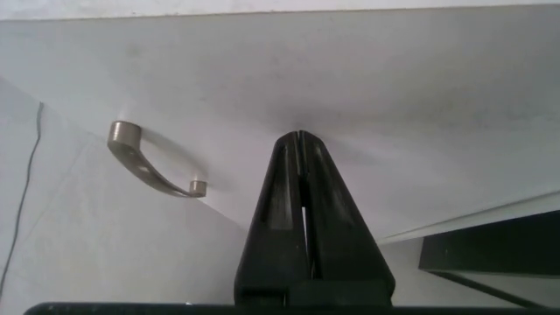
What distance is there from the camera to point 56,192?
3.379 ft

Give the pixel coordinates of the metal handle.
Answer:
[154, 166]

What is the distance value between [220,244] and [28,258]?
66.4 centimetres

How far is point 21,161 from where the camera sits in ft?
3.622

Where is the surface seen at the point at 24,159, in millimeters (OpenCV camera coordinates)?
(-976, 16, 1104)

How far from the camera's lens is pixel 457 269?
58.2 cm

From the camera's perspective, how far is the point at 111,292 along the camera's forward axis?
2.937 ft

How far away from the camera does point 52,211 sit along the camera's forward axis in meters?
1.005

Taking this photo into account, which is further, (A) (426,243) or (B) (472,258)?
(A) (426,243)

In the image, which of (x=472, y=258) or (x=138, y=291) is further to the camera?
(x=138, y=291)

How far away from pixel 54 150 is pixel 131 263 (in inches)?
22.49

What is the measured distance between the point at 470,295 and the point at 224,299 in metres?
0.696

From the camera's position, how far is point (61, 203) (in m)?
1.012

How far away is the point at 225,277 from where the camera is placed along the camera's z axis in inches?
34.15

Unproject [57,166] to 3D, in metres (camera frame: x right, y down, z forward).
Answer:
(-0.826, 0.042, 1.072)

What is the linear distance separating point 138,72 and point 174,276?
34.48 inches

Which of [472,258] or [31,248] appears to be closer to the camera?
[472,258]

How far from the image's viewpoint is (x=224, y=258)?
0.885 m
